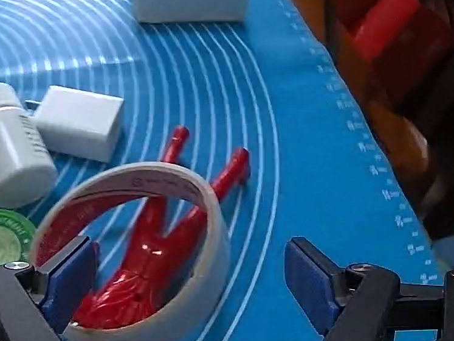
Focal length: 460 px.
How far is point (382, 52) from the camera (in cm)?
78.4
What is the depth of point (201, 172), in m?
0.260
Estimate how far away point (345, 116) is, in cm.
30.7
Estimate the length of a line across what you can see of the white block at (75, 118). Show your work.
Actual span ≈ 3.9 cm
Edges: (68, 155), (81, 90)
Apparent span = √((81 - 68)² + (155 - 90)²) = 66 px
